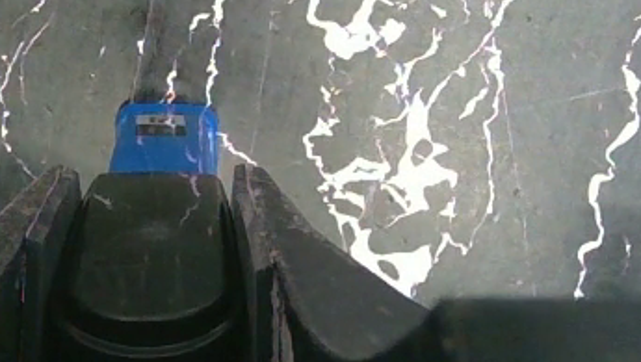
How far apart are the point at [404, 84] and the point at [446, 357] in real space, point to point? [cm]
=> 22.3 cm
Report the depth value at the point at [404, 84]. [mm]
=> 262 mm
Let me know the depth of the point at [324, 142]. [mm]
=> 267 mm
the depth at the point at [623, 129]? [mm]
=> 274 mm
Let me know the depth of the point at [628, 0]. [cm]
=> 25.9 cm
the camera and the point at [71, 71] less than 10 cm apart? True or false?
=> false
